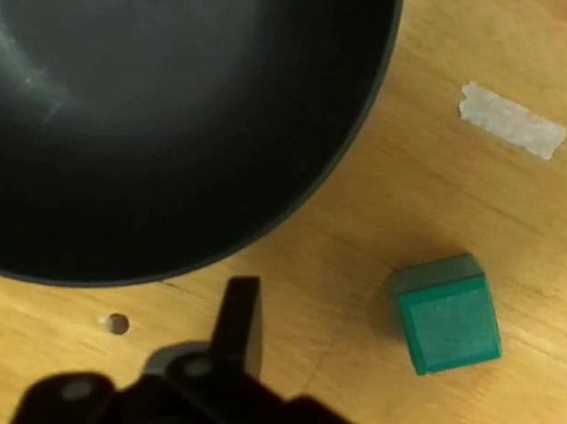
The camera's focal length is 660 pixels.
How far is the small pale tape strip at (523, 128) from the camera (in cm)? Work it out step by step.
True size ≈ 4.0 cm
Opposite edges: (462, 98), (559, 146)
Size in pixels = √((559 - 462)² + (146 - 98)²) = 108 px
Depth = focal length × true size / size in pixels = 660 × 4.0 / 108 = 24.4 cm
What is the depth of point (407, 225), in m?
0.25
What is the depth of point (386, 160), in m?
0.24
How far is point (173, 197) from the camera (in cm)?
22.8
